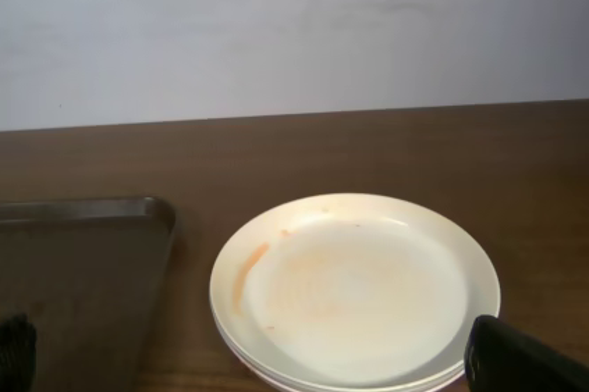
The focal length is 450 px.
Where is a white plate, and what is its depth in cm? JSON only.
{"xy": [355, 284], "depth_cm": 32.6}
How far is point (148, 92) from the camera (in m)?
0.62
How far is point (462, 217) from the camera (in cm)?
38.7
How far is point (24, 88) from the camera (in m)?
0.64
